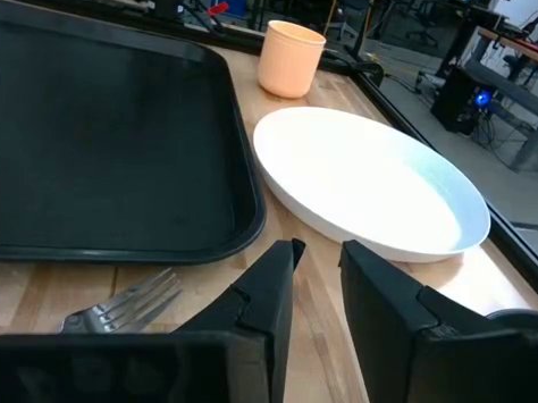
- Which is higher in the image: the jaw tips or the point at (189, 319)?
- the jaw tips
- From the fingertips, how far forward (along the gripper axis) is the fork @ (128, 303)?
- 3.4 inches
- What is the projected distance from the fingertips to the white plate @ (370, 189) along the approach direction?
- 11.9 inches
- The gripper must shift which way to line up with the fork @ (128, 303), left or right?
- left
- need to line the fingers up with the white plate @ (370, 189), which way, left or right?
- right
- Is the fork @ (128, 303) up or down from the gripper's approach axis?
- down
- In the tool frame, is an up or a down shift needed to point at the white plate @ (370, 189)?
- down
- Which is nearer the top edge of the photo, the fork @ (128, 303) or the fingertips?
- the fingertips
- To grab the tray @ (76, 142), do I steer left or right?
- left
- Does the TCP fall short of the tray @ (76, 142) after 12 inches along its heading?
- nope
